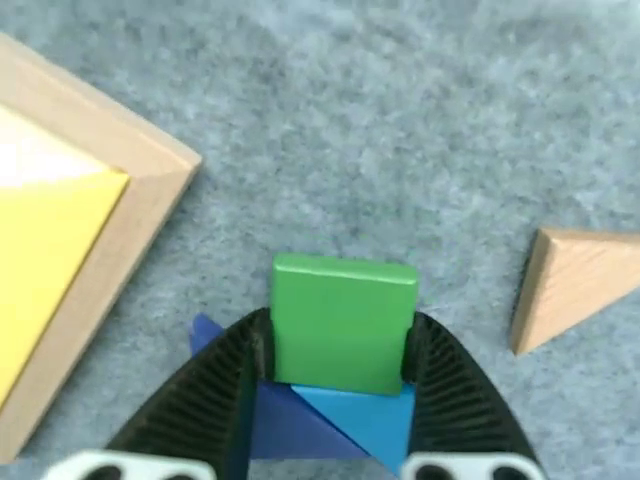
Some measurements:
Operator: How far back from the lens is the wooden tray at (140, 210)? Reply in plain English.
Robot: The camera is separated from the wooden tray at (140, 210) by 9.9 centimetres.
Operator: Is the spot at pixel (545, 411) less than 20 centimetres away from where the picture was taken?
Robot: Yes
Operator: Is distance camera to the smooth green square at (345, 315) smaller than 6 centimetres?
Robot: No
Operator: camera to the spot at pixel (309, 327) distance pls
Reply in plain English.
Robot: The z-distance from the camera to the spot at pixel (309, 327) is 11.1 centimetres.
Operator: The spot at pixel (231, 349): more than 5 centimetres from the lens or not?
Robot: Yes
Operator: Please compute the straight-line distance between the wooden tray at (140, 210) and the smooth green square at (345, 315). Reply in plain English.
Robot: The segment joining the wooden tray at (140, 210) and the smooth green square at (345, 315) has a length of 5.2 centimetres.
